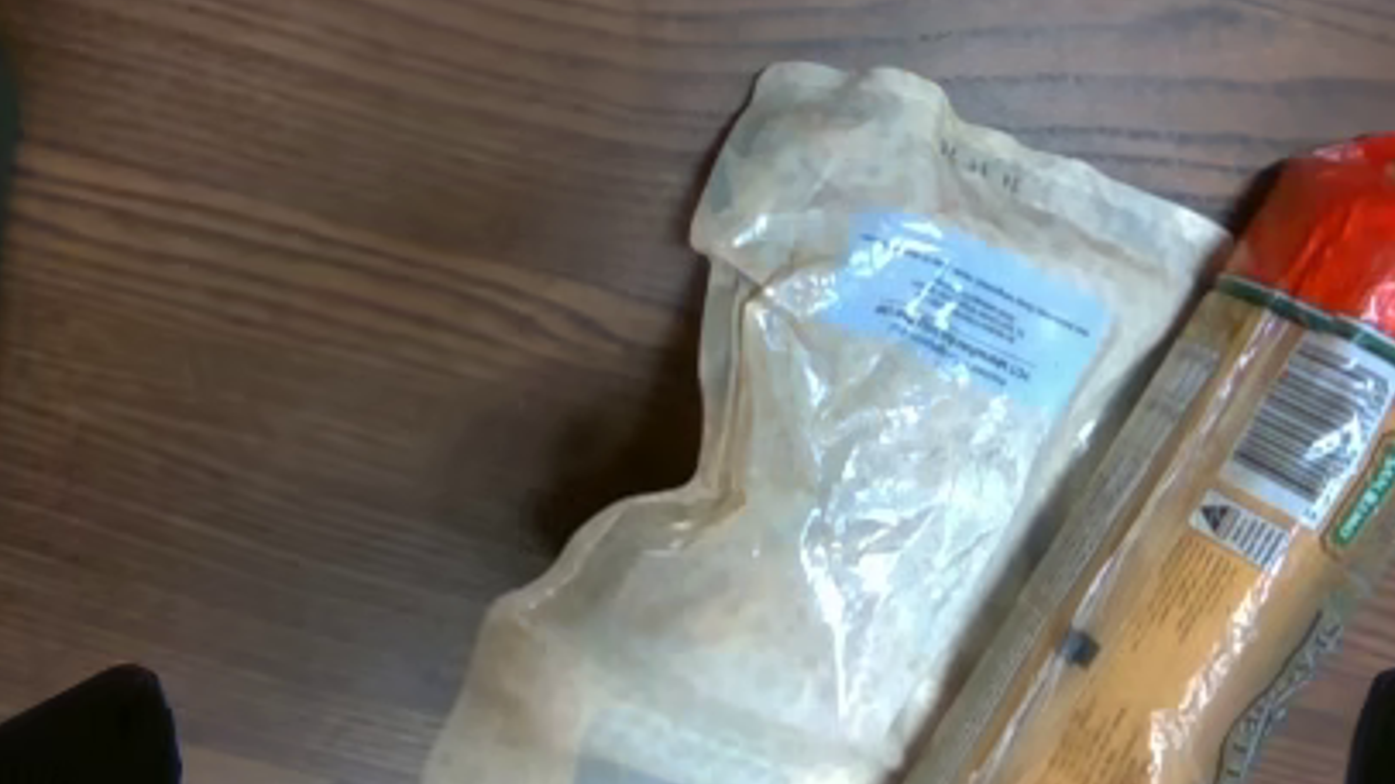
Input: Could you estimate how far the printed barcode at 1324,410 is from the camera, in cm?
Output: 27.0 centimetres
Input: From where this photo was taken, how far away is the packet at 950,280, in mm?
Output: 286 millimetres
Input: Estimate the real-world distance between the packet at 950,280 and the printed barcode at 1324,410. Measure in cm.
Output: 9.6 centimetres
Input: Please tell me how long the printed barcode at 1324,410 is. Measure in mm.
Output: 41 millimetres
